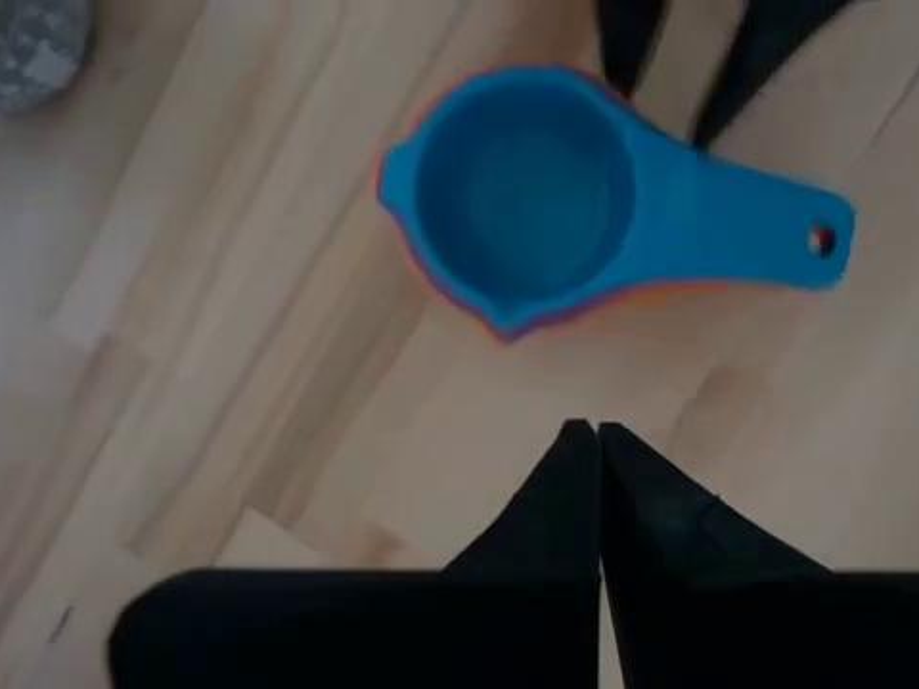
Question: How far forward must the end effector still travel before its fingertips draw level with the blue measuring cup near x=558, y=209, in inches? Just the number.
Answer: 4.2

Question: What translation, sideways and vertical only, points the jaws at the blue measuring cup near x=558, y=209, in inches? Just the number. Positive means right and up.
Answer: [-0.3, 1.2]

